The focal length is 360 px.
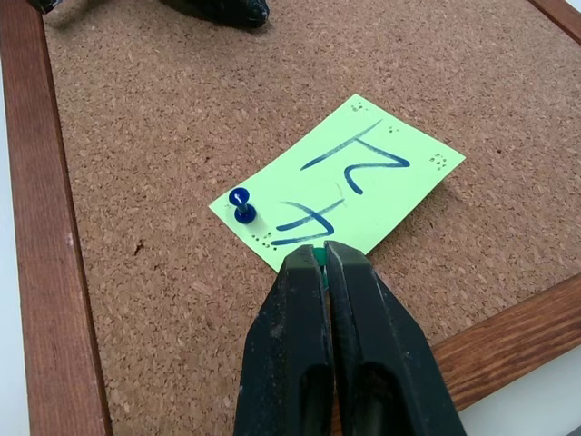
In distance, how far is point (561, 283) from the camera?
4.82 inches

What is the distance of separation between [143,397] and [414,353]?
0.251 ft

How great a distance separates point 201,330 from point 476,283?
93 millimetres

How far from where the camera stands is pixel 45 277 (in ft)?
0.361

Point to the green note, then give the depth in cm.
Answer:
(338, 184), 13.5 cm

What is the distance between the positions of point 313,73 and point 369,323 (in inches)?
5.17

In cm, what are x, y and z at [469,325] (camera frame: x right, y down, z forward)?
(5.9, 3.5, 11.5)

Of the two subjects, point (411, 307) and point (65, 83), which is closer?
point (411, 307)

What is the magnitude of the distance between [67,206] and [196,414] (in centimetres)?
8.1

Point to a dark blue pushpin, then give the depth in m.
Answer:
(241, 205), 0.119 m

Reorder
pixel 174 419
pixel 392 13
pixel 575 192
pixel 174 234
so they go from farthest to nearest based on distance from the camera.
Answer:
1. pixel 392 13
2. pixel 575 192
3. pixel 174 234
4. pixel 174 419

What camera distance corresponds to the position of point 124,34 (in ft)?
0.554

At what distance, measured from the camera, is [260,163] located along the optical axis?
0.455ft

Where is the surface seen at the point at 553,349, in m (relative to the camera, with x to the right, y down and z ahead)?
(0.083, 0.041, 0.111)

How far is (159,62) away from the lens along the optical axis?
0.161 meters

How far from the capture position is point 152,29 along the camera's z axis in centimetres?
17.2

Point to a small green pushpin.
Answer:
[322, 258]

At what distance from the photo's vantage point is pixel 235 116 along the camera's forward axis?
0.488 feet

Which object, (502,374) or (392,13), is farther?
(392,13)

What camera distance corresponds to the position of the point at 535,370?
11.8 cm
